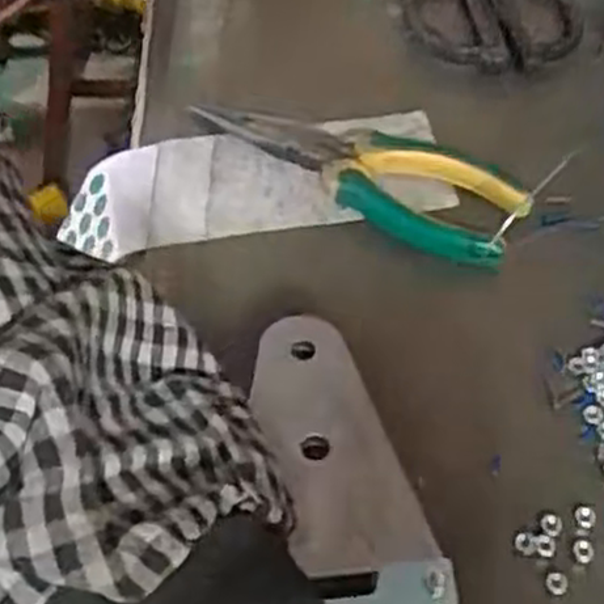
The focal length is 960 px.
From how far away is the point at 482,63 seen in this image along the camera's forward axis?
46.2 cm

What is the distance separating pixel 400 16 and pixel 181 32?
0.131 meters

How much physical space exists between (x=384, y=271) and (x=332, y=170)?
50mm

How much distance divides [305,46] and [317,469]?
0.925ft

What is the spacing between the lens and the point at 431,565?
0.919 ft

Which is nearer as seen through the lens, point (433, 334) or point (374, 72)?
point (433, 334)

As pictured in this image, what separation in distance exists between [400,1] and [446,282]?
6.78 inches

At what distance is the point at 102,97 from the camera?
1.514 meters

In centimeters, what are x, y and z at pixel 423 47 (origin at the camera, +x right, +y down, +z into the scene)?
(6.1, -12.7, 47.6)

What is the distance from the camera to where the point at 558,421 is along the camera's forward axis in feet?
1.145

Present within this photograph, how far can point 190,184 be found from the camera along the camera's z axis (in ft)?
1.408

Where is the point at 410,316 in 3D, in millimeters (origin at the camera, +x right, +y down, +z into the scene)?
(44, 6, 383)

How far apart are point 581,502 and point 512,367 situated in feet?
0.189

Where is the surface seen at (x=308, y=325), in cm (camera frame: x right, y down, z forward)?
(0.3, 0.8, 33.1)

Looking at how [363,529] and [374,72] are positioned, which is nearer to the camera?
[363,529]

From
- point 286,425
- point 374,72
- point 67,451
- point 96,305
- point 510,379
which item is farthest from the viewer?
point 374,72

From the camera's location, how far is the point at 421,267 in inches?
15.56

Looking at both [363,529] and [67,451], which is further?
[363,529]

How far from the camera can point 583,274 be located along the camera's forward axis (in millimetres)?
387

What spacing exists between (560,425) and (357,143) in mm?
150

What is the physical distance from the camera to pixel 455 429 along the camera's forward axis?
0.343 meters

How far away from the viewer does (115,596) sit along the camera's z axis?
0.197 m

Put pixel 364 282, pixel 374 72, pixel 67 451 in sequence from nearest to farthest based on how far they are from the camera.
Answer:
pixel 67 451, pixel 364 282, pixel 374 72
